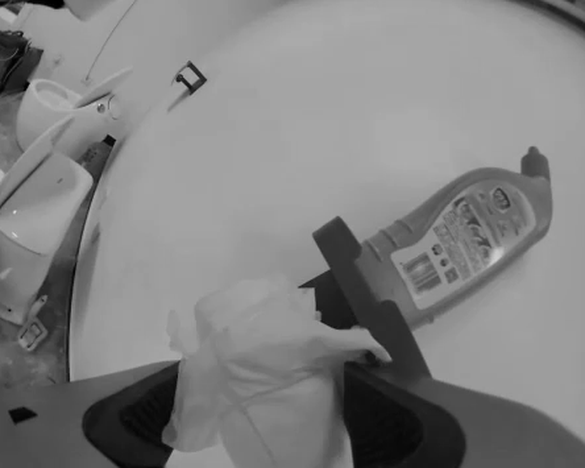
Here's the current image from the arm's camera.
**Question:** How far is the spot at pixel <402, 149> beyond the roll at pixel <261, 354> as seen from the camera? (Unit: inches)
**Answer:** About 6.3 inches.

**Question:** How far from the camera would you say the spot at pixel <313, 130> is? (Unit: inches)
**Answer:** About 11.7 inches.

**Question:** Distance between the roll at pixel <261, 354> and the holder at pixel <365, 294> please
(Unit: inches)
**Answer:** About 2.3 inches.

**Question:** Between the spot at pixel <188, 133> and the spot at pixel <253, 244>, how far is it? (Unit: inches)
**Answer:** About 19.1 inches.

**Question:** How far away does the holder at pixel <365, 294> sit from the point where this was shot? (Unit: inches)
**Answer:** About 3.8 inches.

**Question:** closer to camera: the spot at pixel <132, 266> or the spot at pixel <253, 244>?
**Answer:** The spot at pixel <253, 244>.

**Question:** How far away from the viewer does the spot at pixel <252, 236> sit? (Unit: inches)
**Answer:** About 10.4 inches.

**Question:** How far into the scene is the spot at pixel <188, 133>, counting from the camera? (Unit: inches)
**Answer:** About 20.6 inches.

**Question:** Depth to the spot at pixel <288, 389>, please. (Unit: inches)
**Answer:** About 2.7 inches.

